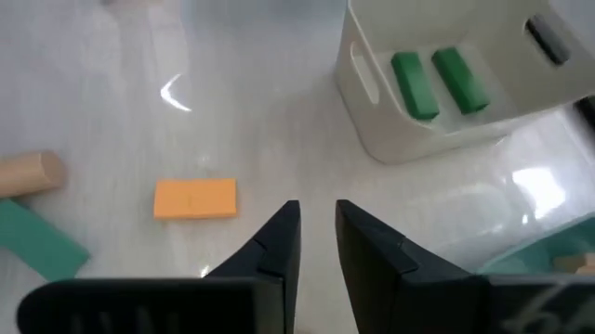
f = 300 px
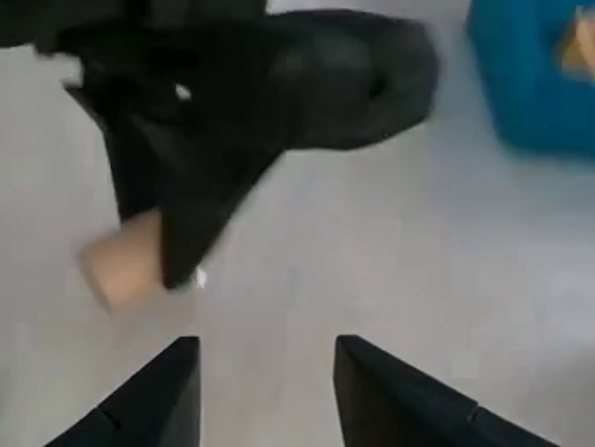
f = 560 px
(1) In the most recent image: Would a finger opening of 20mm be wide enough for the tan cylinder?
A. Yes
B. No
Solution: B
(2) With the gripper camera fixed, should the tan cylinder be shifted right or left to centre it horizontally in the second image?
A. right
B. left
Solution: A
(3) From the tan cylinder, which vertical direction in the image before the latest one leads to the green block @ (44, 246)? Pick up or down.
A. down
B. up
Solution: A
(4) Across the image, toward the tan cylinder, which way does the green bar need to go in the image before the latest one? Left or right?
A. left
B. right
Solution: A
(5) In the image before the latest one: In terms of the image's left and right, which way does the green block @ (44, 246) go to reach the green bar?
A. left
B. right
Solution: B
